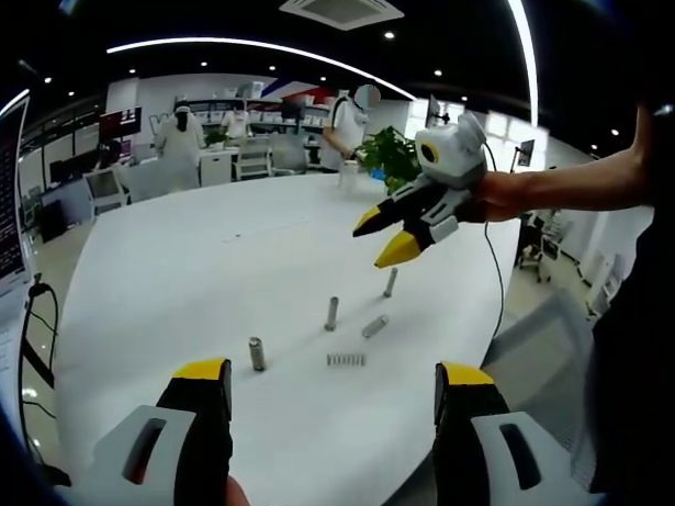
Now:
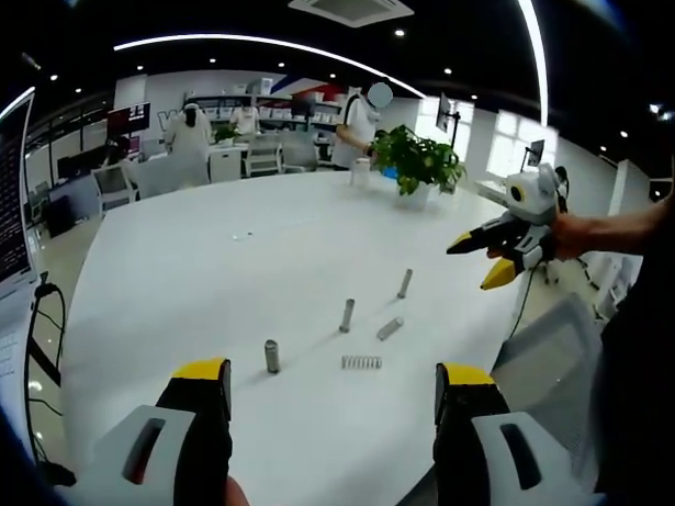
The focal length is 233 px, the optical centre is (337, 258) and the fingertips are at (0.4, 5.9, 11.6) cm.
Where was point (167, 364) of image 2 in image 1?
[159, 364]
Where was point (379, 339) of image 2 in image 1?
[364, 337]
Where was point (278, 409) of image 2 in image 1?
[265, 407]
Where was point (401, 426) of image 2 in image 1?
[393, 426]
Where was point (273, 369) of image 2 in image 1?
[259, 367]
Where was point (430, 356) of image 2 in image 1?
[419, 354]
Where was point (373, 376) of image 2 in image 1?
[359, 374]
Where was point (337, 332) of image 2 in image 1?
[322, 330]
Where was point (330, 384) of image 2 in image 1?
[318, 382]
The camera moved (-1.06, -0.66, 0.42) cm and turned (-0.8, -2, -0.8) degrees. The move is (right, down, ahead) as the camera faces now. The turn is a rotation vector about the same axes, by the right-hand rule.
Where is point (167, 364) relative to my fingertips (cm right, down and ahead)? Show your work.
Match in image 1: (159, 364)
Lens distortion: too large to triangulate
Estimated depth ≈ 22.3 cm
Right of the camera ≈ -22.6 cm
Down from the camera ≈ 14.1 cm
From the fingertips = (right, down, depth) - fingertips = (-22.6, 14.1, 22.3) - (0.4, 5.9, 11.6) = (-23.0, 8.2, 10.7) cm
Between the fingers? no
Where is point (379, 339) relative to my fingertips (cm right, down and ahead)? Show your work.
Match in image 1: (364, 337)
Lens distortion: small
Without the rotation = (364, 337) rotated by (0.8, 2, 0.8) degrees = (371, 334)
Shift in x = 371 - 379 = -8 px, too small to triangulate
Estimated depth ≈ 32.5 cm
Right of the camera ≈ 6.1 cm
Down from the camera ≈ 12.0 cm
From the fingertips = (right, down, depth) - fingertips = (6.1, 12.0, 32.5) - (0.4, 5.9, 11.6) = (5.7, 6.1, 20.9) cm
Between the fingers? no
